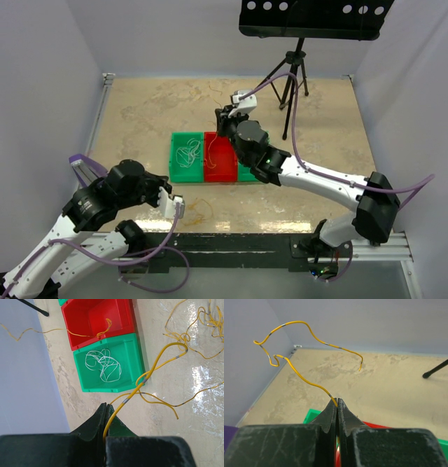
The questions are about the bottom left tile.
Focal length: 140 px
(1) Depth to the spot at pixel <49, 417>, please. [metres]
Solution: It's 0.705 metres away.
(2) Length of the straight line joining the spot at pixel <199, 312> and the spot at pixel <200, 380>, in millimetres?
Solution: That's roughly 123 millimetres.
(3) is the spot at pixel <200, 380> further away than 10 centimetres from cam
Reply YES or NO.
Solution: YES
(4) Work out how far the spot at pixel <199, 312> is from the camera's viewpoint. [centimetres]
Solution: It's 23.2 centimetres away.
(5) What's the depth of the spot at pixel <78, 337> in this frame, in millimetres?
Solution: The camera is 385 millimetres from the spot at pixel <78, 337>.
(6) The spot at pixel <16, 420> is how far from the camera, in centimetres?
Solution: It's roughly 60.9 centimetres from the lens.
